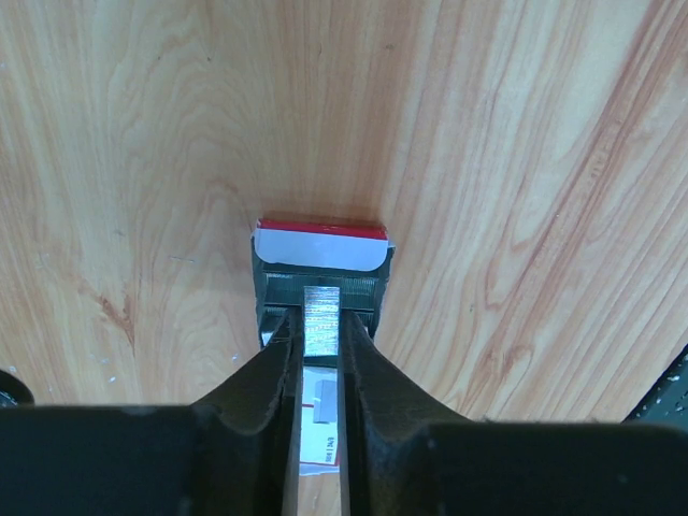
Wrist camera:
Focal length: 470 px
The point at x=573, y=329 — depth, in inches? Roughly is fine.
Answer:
6
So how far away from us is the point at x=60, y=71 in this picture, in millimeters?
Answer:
115
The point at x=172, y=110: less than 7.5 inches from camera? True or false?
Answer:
True
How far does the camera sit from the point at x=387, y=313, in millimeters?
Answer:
161
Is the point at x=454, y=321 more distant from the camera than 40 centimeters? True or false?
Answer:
False
